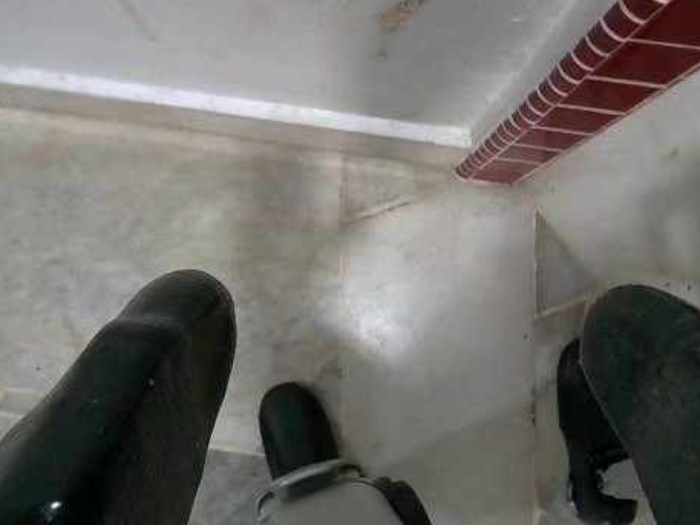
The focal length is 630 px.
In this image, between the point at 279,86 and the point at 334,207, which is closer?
the point at 279,86

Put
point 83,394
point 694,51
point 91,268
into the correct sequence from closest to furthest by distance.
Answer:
1. point 83,394
2. point 694,51
3. point 91,268

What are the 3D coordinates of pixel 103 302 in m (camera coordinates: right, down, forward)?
(-0.255, 0.041, 0.652)

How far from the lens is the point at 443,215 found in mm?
667

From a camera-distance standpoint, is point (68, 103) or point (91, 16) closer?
point (91, 16)

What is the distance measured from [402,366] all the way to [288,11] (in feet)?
1.306

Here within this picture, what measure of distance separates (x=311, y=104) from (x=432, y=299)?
241 millimetres

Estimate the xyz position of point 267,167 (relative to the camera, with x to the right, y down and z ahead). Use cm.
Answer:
(-8.7, -10.1, 66.4)

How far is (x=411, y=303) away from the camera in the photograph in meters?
0.662

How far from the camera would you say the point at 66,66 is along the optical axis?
549 mm

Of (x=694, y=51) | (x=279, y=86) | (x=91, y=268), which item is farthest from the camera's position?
(x=91, y=268)

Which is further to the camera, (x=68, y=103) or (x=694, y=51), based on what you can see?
(x=68, y=103)

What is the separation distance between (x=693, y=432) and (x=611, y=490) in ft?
2.028

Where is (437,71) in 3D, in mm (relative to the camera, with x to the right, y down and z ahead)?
(62, -135, 434)

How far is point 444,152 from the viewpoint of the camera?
2.007 feet

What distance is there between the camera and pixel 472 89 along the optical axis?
0.459 metres

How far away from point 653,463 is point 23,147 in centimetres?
70.6

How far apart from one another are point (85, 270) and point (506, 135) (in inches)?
17.53

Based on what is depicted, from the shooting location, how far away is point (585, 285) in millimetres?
668

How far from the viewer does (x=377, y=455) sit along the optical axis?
2.135 feet

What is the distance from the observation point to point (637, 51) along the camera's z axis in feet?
1.013

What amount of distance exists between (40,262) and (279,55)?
1.213 ft

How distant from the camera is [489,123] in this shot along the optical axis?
512 millimetres
